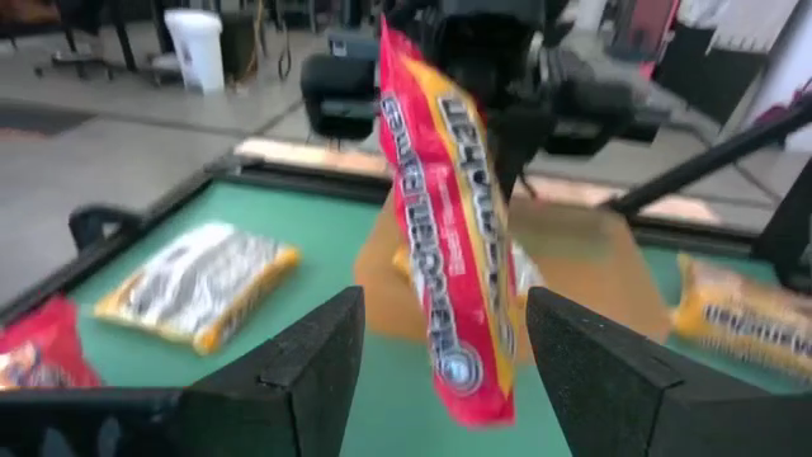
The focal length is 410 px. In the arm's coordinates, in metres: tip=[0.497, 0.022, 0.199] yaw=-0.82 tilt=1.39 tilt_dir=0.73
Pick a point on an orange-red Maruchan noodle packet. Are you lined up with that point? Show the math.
Orange-red Maruchan noodle packet: at (449, 205)
Going straight down, the gripper lands at: (438, 355)
Error right in the image: about 0.001 m
Error up in the image: about 0.024 m
Image right, in the arm's axes = (cos(yaw), sin(yaw)) = (cos(-0.82), sin(-0.82)) = (0.682, -0.731)
Image up, in the arm's axes = (-sin(yaw), cos(yaw)) = (0.731, 0.682)
Move = error right * image right + error up * image up = 0.001 * (0.682, -0.731) + 0.024 * (0.731, 0.682) = (0.018, 0.016) m
Target = tip + move = (0.497, 0.022) + (0.018, 0.016) = (0.515, 0.038) m
Length of the move = sqrt(0.018^2 + 0.016^2) = 0.024 m
Lined up (within 0.02 m)? 0.024 >= 0.02, so no
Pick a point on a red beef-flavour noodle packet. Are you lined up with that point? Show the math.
Red beef-flavour noodle packet: at (43, 362)
Going straight down, the gripper lands at: (438, 355)
Error right in the image: about -0.174 m
Error up in the image: about 0.048 m
Image right, in the arm's axes = (cos(yaw), sin(yaw)) = (cos(-0.82), sin(-0.82)) = (0.682, -0.731)
Image up, in the arm's axes = (-sin(yaw), cos(yaw)) = (0.731, 0.682)
Move = error right * image right + error up * image up = -0.174 * (0.682, -0.731) + 0.048 * (0.731, 0.682) = (-0.084, 0.160) m
Target = tip + move = (0.497, 0.022) + (-0.084, 0.160) = (0.413, 0.182) m
Length of the move = sqrt((-0.084)^2 + 0.160^2) = 0.181 m
Lined up (within 0.02 m)? 0.181 >= 0.02, so no
